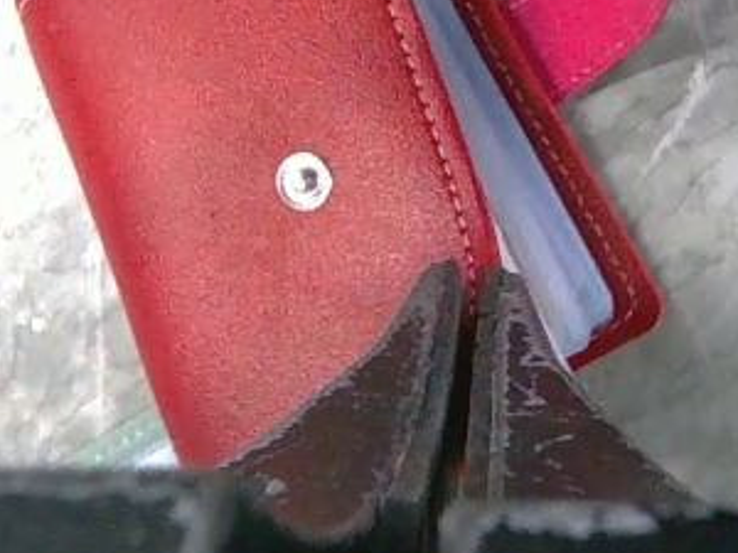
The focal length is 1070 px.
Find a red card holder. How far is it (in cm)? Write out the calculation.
Pixel: (227, 45)
Edges: (94, 215), (442, 85)
Span in pixels = sqrt((442 - 94)^2 + (215 - 85)^2) = 371 px
Actual span ≈ 6.0 cm
Depth = focal length * actual span / span in pixels = 1070 * 6.0 / 371 = 17.3 cm
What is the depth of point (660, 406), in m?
0.184
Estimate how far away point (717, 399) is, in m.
0.183
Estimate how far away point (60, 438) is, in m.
0.201
